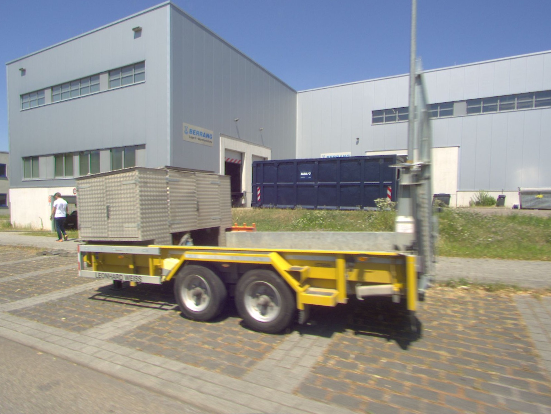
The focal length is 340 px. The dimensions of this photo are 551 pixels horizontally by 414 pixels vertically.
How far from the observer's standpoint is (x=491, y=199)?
1069 inches

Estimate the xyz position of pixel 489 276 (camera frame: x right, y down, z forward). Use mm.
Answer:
(3748, 1172, 6178)

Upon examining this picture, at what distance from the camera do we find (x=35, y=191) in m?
25.5

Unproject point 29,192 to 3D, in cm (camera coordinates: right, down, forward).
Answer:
(-1970, -110, 2591)

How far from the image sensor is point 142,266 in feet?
16.5

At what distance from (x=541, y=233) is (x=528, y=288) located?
526cm

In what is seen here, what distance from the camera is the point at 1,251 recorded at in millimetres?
11273

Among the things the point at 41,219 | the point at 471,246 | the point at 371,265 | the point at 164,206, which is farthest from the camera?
the point at 41,219

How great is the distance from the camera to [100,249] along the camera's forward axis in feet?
16.7

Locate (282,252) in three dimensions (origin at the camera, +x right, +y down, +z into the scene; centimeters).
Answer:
(12, 79, 610)

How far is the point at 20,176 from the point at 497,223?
32.0 m

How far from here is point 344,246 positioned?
584cm

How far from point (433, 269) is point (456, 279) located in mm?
2940

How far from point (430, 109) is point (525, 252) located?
253 inches

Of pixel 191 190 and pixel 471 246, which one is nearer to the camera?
pixel 191 190

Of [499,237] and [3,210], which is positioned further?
[3,210]

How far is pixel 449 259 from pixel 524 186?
24.7 meters

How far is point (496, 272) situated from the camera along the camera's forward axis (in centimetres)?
652

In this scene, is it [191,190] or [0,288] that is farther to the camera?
[0,288]

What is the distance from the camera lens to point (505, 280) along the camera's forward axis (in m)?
5.91

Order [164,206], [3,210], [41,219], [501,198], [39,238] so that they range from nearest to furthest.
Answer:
[164,206], [39,238], [41,219], [501,198], [3,210]

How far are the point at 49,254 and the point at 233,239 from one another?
743 centimetres

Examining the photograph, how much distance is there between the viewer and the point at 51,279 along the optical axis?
699 cm
